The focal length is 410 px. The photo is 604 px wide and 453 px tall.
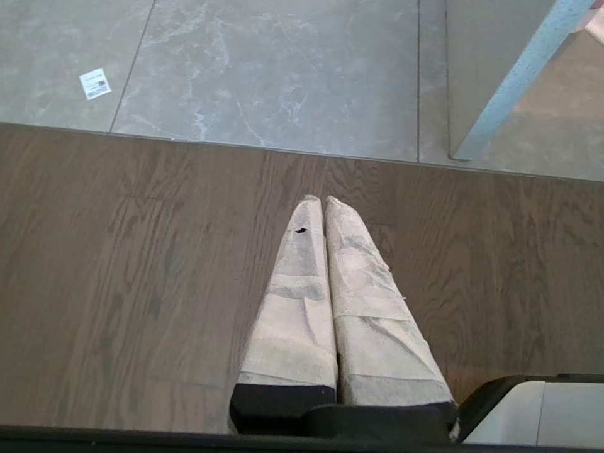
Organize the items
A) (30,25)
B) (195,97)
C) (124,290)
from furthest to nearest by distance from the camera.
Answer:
(30,25) > (195,97) > (124,290)

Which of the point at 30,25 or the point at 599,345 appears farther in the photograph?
the point at 30,25

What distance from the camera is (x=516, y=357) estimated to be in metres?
0.685

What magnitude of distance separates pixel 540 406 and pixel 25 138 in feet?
3.198

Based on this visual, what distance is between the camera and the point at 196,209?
76.6 cm

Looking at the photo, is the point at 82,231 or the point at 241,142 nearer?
the point at 82,231

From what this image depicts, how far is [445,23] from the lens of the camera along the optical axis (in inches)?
37.73

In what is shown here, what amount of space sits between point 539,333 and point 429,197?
0.296 meters

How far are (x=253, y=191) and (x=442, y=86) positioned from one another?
46.8 centimetres

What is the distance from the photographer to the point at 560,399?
41.8 centimetres

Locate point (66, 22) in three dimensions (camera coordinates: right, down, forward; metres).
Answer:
(-0.558, -0.483, 0.942)

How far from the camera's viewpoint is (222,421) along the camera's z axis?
0.631 metres

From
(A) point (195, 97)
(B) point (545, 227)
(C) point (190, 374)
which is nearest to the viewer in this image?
(C) point (190, 374)

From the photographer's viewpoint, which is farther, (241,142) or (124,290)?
(241,142)

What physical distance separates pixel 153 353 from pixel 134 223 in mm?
243

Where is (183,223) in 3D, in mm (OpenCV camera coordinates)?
(-223, -6, 755)

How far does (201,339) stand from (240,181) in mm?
303

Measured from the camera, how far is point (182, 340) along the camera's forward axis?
0.676 m

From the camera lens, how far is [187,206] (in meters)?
0.768

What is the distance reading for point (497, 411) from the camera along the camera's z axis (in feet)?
1.379

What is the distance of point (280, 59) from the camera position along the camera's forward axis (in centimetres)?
91.1

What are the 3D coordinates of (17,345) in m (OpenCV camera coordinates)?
(-0.483, 0.201, 0.665)

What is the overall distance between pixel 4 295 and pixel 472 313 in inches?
32.29
